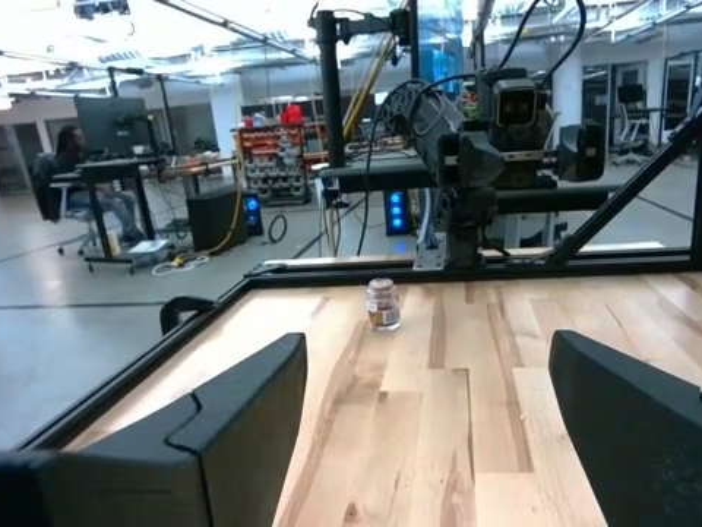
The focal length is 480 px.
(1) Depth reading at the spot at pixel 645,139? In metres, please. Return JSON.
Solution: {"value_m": 4.49}
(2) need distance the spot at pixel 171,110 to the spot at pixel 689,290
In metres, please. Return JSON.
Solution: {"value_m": 5.66}
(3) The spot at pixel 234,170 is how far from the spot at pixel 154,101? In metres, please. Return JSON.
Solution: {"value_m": 1.28}
